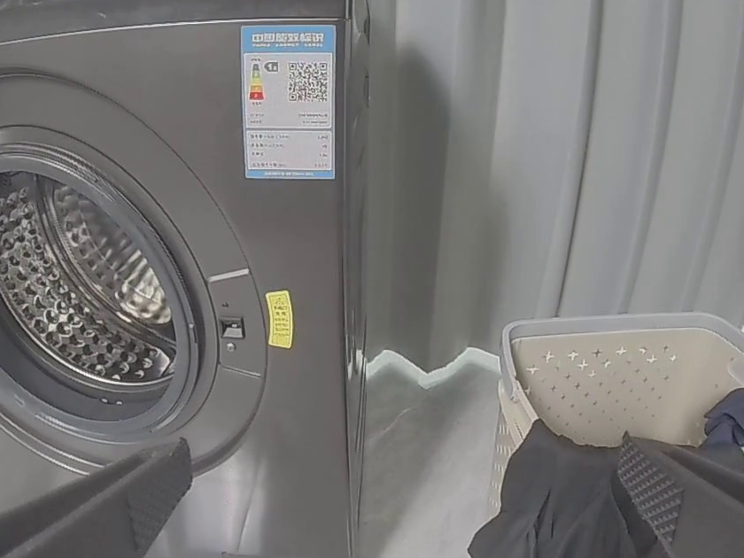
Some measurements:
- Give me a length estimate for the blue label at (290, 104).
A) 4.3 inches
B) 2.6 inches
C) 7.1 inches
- A
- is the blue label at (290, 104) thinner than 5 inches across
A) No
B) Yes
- B
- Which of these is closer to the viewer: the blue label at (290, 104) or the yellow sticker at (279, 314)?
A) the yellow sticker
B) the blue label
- B
